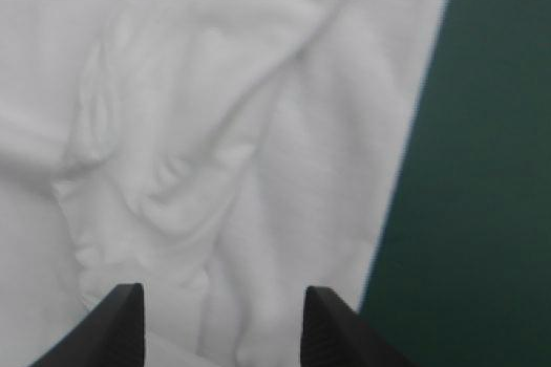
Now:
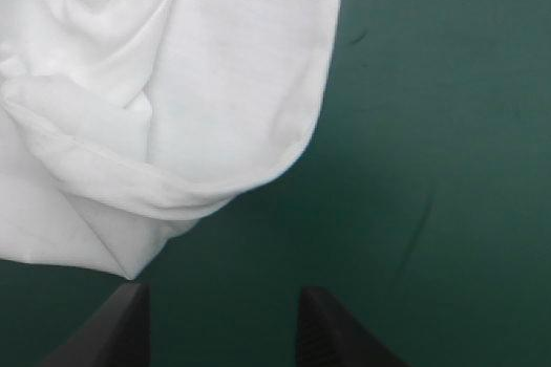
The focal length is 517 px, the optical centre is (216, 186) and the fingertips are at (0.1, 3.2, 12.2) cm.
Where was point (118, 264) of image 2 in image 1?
out of view
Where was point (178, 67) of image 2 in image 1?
[235, 245]
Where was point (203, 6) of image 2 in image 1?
[261, 195]
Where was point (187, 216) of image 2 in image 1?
out of view
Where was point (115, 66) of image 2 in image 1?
[180, 252]
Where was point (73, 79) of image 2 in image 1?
[141, 261]
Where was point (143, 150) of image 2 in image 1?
[198, 328]
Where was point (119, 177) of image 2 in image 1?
out of view
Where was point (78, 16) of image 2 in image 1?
[151, 212]
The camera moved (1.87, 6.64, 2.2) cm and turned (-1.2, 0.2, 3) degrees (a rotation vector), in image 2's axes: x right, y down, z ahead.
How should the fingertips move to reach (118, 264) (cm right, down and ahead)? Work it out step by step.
Same point in image 1: out of view, so can't triangulate
Depth by eye ~ 19.9 cm
Right of the camera = (x - centre x) * depth / focal length = (118 - 216) * 19.9 / 517 = -3.8 cm
Down from the camera = (y - centre y) * depth / focal length = (264 - 186) * 19.9 / 517 = 3.0 cm
From the fingertips = (right, down, depth) - fingertips = (-3.8, 3.0, 19.9) - (0.1, 3.2, 12.2) = (-3.9, -0.2, 7.7) cm
Would closing now pinch that exact spot? no
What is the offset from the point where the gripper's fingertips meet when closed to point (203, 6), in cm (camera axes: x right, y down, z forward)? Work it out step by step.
Same point in image 1: (261, 195)
Lens distortion: small
Corrected for the turn = (261, 195) rotated by (1.2, -0.2, -3) degrees = (259, 182)
Disparity in y = 182 - 6 = 176 px
Pixels from centre = 182 - 186 = -4 px
Depth = (focal length * move down - pixels from centre * move ahead) / disparity = (517 * 6.64 - (-4) * 2.2) / 176 = (3432.88 - (-8.8)) / 176 = 3441.68 / 176 = 19.6 cm
Right of the camera = (x - centre x) * depth / focal length = (203 - 216) * 19.6 / 517 = -0.5 cm
Down from the camera = (y - centre y) * depth / focal length = (6 - 186) * 19.6 / 517 = -6.8 cm
From the fingertips = (right, down, depth) - fingertips = (-0.5, -6.8, 19.6) - (0.1, 3.2, 12.2) = (-0.6, -10.0, 7.4) cm
Would closing now pinch that exact spot? no
